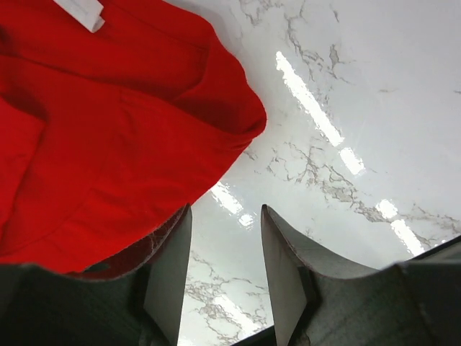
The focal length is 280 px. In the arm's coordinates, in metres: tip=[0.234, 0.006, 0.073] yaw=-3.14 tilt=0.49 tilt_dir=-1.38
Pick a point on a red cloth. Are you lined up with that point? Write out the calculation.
Red cloth: pixel (125, 118)
Spot straight below the gripper: (234, 170)
Error right in the picture: about -0.073 m
Error up in the picture: about 0.039 m
Picture right, in the arm's axes = (cos(yaw), sin(yaw)) = (cos(-3.14), sin(-3.14)) = (-1.000, -0.002)
Picture up, in the arm's axes = (-sin(yaw), cos(yaw)) = (0.002, -1.000)
Move = error right * picture right + error up * picture up = -0.073 * (-1.000, -0.002) + 0.039 * (0.002, -1.000) = (0.073, -0.039) m
Goal = tip + move = (0.234, 0.006) + (0.073, -0.039) = (0.307, -0.033) m
Distance to move = sqrt(0.073^2 + (-0.039)^2) = 0.083 m
Lined up (within 0.02 m)? 0.083 >= 0.02, so no
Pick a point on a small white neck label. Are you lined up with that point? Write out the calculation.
Small white neck label: pixel (85, 11)
Spot straight below the gripper: (234, 170)
Error right in the picture: about -0.086 m
Error up in the picture: about 0.102 m
Picture right, in the arm's axes = (cos(yaw), sin(yaw)) = (cos(-3.14), sin(-3.14)) = (-1.000, -0.002)
Picture up, in the arm's axes = (-sin(yaw), cos(yaw)) = (0.002, -1.000)
Move = error right * picture right + error up * picture up = -0.086 * (-1.000, -0.002) + 0.102 * (0.002, -1.000) = (0.086, -0.102) m
Goal = tip + move = (0.234, 0.006) + (0.086, -0.102) = (0.320, -0.096) m
Distance to move = sqrt(0.086^2 + (-0.102)^2) = 0.133 m
Lined up (within 0.02 m)? 0.133 >= 0.02, so no
